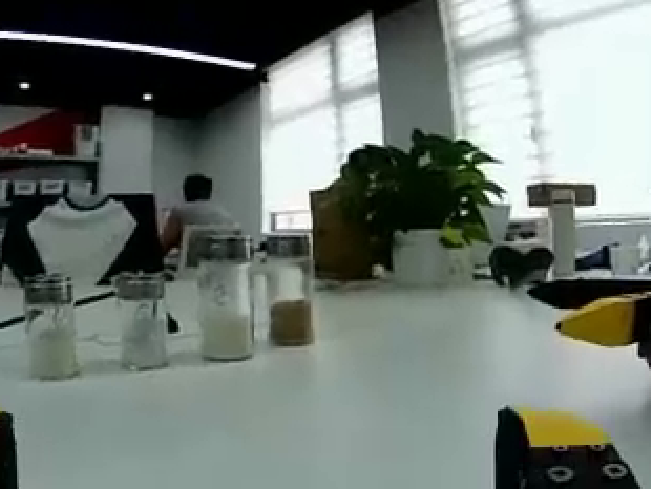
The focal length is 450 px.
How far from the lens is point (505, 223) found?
1.46 meters

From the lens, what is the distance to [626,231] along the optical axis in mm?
1914

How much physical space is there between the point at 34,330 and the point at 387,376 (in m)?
0.30

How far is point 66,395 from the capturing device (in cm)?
27.8

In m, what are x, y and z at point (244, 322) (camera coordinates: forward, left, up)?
(0.415, 0.077, -0.075)

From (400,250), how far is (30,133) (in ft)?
16.29

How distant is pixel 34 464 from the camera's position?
173 mm

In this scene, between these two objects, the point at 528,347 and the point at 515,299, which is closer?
the point at 528,347

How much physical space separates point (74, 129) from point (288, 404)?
5320 mm

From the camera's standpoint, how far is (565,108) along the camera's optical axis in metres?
2.16

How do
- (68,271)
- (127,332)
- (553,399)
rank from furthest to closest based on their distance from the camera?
(68,271) → (127,332) → (553,399)

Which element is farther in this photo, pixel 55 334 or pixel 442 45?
pixel 442 45

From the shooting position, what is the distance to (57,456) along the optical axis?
0.19 m

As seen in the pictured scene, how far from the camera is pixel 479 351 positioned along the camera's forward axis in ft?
1.42

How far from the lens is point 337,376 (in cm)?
37.0

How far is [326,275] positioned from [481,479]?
3.276ft

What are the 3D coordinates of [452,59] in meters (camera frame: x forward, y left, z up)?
(2.704, -0.888, 1.215)

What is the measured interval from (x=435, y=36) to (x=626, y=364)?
9.535 feet

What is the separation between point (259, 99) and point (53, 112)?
8.311 ft

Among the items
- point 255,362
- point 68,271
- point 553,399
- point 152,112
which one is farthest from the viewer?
point 152,112

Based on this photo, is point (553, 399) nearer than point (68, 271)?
Yes

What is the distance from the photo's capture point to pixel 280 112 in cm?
431.8

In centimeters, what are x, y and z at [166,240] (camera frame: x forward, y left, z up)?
(277.5, 103.9, 2.3)
